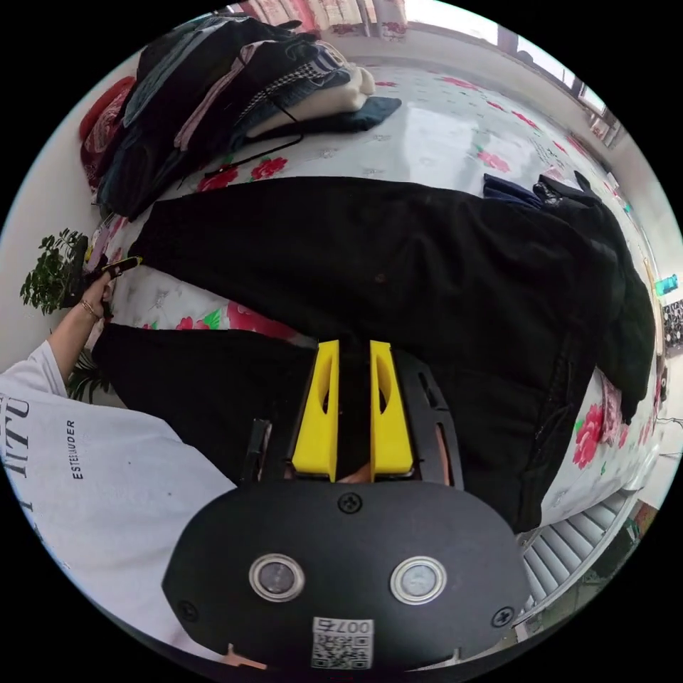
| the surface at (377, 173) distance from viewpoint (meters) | 0.27 |
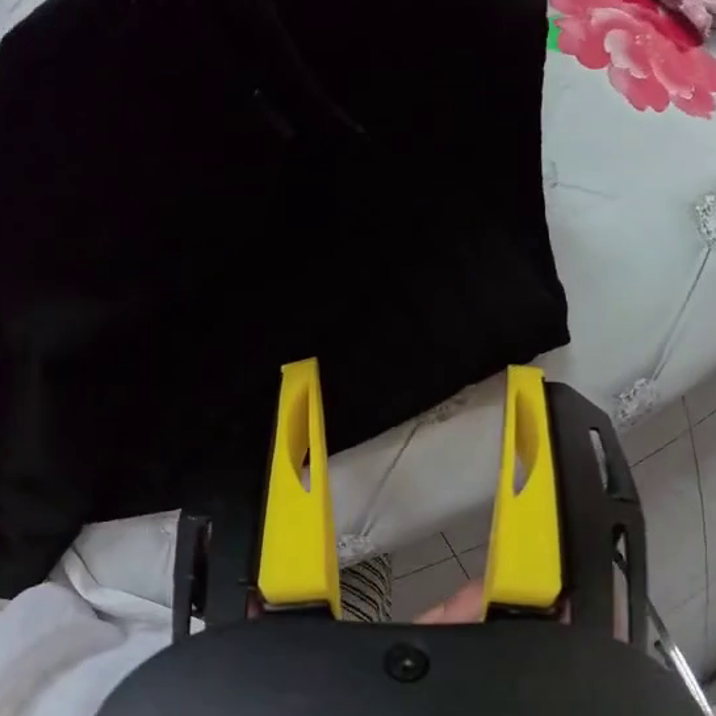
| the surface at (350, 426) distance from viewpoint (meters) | 0.19 |
